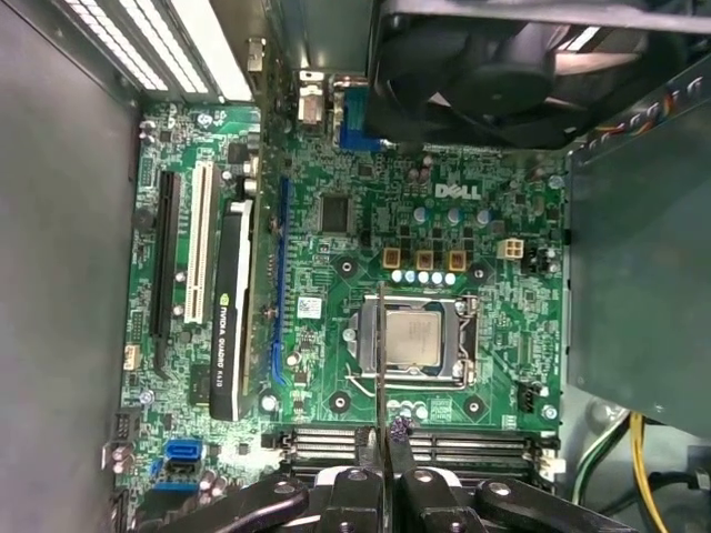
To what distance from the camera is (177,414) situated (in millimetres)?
239

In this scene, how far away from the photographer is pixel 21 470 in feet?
0.559

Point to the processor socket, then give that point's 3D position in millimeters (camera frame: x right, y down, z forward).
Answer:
(416, 338), at (34, 36, 242)

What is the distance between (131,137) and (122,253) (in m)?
0.065

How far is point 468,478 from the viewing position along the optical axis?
0.240m

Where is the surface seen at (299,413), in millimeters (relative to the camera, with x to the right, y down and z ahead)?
(-30, 78, 243)

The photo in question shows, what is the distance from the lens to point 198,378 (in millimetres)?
240

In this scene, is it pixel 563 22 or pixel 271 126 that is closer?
pixel 563 22

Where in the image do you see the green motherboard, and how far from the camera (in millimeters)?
[367, 222], 250 millimeters

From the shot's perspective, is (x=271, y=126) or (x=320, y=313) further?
(x=320, y=313)

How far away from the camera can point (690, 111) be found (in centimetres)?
17.6

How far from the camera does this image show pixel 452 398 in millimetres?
247

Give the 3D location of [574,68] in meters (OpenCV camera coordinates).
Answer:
(0.076, -0.071, 0.150)

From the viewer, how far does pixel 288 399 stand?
0.796 ft

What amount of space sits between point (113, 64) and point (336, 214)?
0.131m

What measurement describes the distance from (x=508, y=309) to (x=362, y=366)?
0.089 metres

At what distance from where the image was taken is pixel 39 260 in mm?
175

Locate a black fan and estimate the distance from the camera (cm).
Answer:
(488, 57), 14.0 cm

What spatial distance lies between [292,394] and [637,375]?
17.0 centimetres

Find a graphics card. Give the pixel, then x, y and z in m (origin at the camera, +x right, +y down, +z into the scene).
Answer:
[227, 322], at (-0.050, 0.020, 0.174)

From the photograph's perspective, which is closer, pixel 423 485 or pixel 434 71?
pixel 423 485

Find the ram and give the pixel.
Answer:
[381, 354]
